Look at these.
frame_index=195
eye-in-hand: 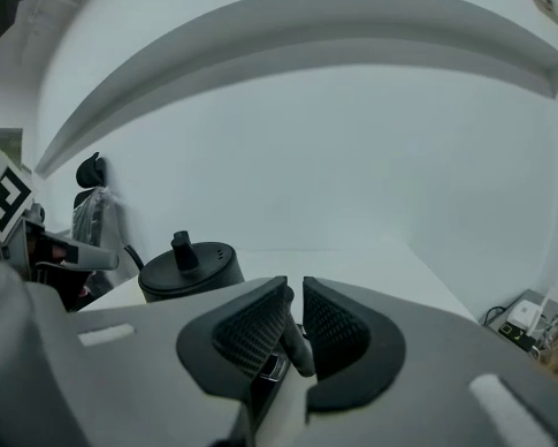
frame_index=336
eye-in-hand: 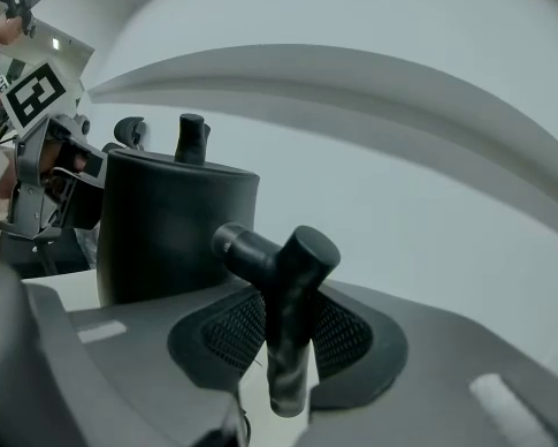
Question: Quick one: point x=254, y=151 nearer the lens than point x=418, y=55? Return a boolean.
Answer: false

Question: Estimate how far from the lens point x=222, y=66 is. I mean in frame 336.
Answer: about 46.1 cm

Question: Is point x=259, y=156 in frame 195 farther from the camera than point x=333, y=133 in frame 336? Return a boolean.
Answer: true

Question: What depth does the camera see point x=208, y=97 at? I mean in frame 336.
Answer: about 58.6 cm

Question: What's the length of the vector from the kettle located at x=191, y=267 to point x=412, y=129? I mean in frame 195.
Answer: about 58.1 cm

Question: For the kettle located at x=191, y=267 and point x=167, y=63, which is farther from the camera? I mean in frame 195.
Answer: point x=167, y=63

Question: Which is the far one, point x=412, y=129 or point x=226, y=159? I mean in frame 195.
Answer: point x=226, y=159

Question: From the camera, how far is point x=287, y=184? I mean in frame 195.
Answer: about 50.5 cm

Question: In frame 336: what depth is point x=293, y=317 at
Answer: about 9.9 cm

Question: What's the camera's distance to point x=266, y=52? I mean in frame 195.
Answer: about 38.5 cm

